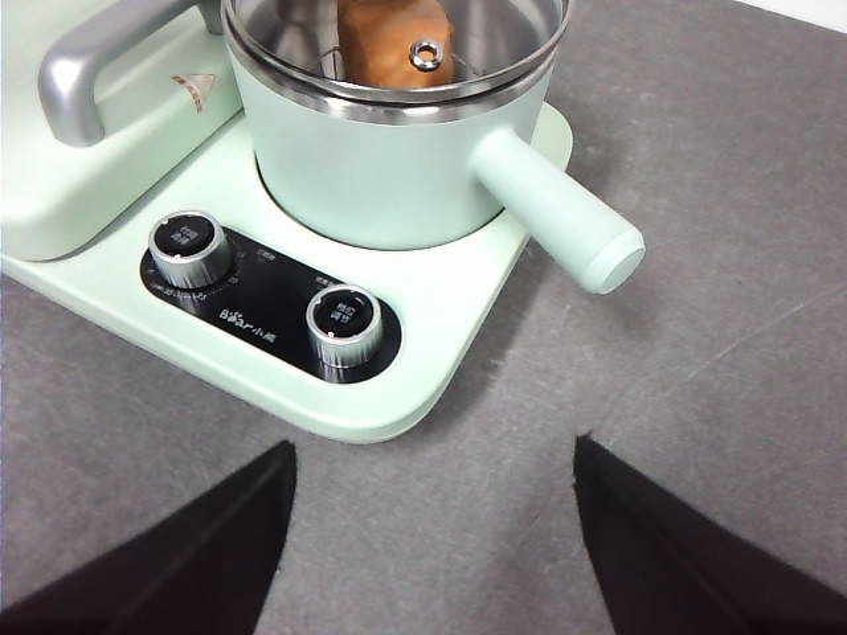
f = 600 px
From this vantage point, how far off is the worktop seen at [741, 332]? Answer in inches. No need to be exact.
Estimated at 14 in.
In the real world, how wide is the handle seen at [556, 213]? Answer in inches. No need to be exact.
Roughly 1 in.
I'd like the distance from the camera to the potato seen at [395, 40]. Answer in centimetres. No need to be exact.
28 cm from the camera.
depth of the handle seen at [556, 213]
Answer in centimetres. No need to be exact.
The camera is 25 cm from the handle seen at [556, 213].
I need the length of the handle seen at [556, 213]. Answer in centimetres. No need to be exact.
I'd put the handle seen at [556, 213] at 9 cm.
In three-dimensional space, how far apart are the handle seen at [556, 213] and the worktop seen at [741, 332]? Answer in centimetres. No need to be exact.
19 cm
